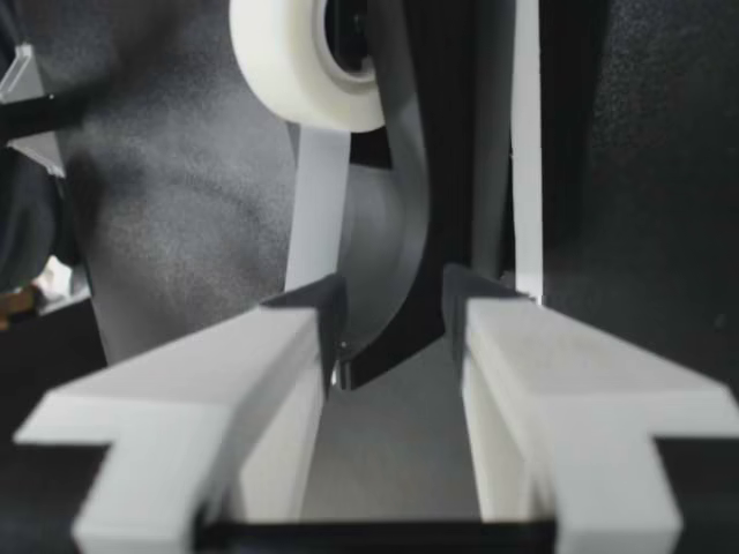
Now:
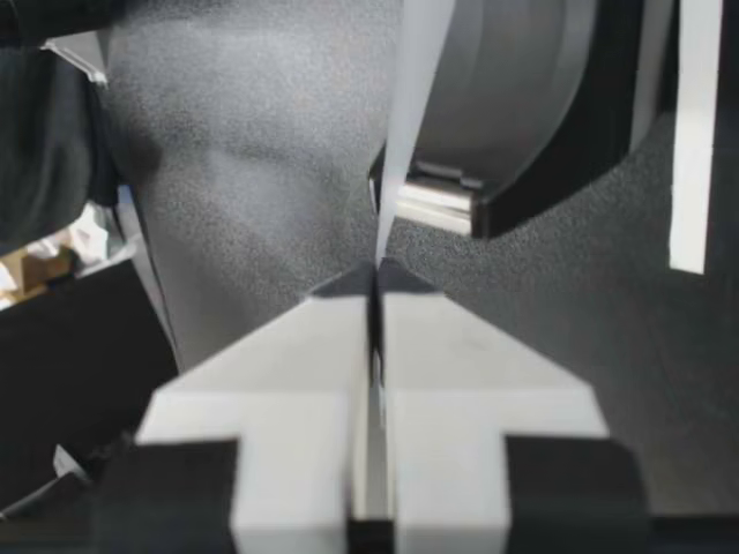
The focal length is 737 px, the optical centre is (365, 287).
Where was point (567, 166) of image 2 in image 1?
[416, 327]
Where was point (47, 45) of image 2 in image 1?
[10, 144]
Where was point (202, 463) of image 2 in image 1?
on the gripper
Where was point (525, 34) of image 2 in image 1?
[382, 226]
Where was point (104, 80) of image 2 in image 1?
[62, 173]
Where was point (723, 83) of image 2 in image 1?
[546, 253]
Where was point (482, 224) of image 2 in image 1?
[345, 377]
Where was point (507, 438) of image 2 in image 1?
on the gripper
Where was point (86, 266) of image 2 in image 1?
[49, 302]
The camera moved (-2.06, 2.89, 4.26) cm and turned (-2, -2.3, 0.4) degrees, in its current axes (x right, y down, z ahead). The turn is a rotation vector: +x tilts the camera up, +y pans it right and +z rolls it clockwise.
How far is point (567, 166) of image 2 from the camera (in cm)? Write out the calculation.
Match in image 1: (416, 327)
Lens distortion: small
With the camera's turn undone = (416, 327) rotated by (2, 2.3, -0.4) degrees = (446, 301)
Shift in y = 301 - 166 = 135 px
Pixels from centre = 301 - 287 = 14 px
Depth = (focal length * move down - pixels from centre * move ahead) / shift = (737 * 2.89 - 14 * 4.26) / 135 = (2129.93 - 59.64) / 135 = 2070.29 / 135 = 15.3 cm
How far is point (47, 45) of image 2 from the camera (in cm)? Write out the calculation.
Match in image 1: (10, 144)
Lens distortion: small
With the camera's turn undone = (10, 144) rotated by (2, 2.3, -0.4) degrees = (42, 122)
Shift in y = 122 - 45 = 77 px
Pixels from centre = 122 - 287 = -165 px
Depth = (focal length * move down - pixels from centre * move ahead) / shift = (737 * 2.89 - (-165) * 4.26) / 77 = (2129.93 - (-702.9)) / 77 = 2832.83 / 77 = 36.8 cm
